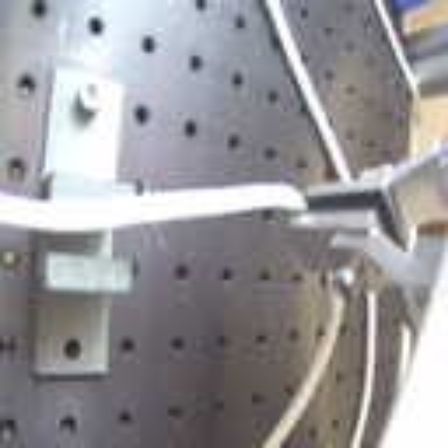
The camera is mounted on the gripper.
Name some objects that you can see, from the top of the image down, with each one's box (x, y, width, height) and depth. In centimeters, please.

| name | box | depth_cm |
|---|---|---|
| metal bracket | [35, 70, 101, 304] | 10.8 |
| metal screw | [77, 80, 25, 36] | 13.1 |

